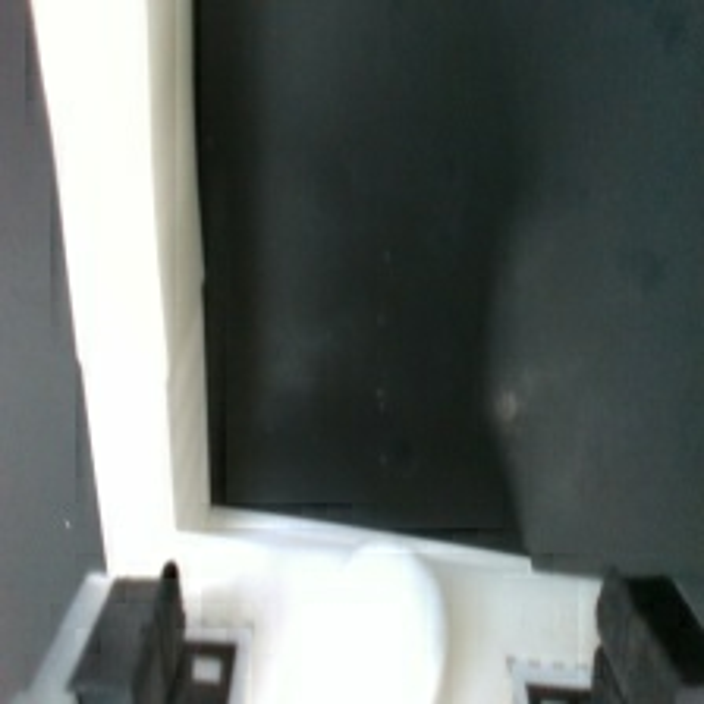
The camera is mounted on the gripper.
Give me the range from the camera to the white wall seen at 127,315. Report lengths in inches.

The white wall seen at 127,315 sits about 4.6 inches away.

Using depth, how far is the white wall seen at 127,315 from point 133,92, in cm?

They're about 3.1 centimeters apart.

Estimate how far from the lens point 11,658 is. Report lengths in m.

I'd say 0.202 meters.

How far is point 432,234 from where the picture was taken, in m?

Its depth is about 0.142 meters.

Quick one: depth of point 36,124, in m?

About 0.135 meters.

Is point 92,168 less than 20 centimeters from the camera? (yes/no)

Yes.

